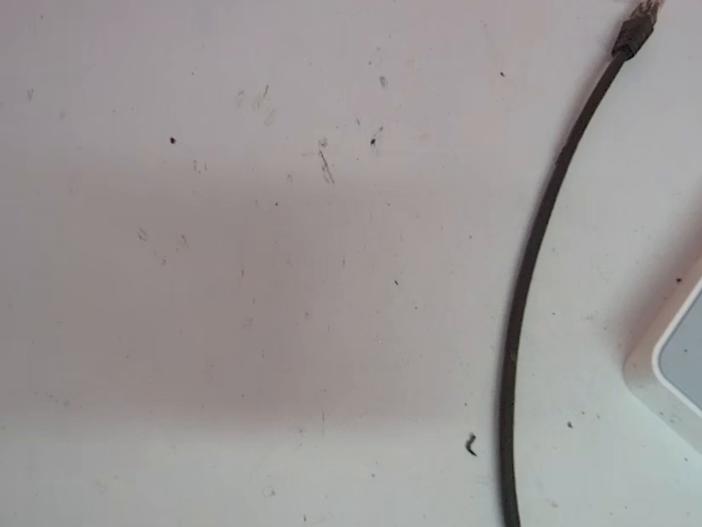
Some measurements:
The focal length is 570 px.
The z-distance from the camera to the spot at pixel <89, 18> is 29 cm.
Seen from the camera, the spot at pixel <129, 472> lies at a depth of 22 cm.
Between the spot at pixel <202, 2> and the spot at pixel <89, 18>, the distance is 5 cm.
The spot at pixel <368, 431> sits 23 cm from the camera.
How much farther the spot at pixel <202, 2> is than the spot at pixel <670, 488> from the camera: 7 cm.
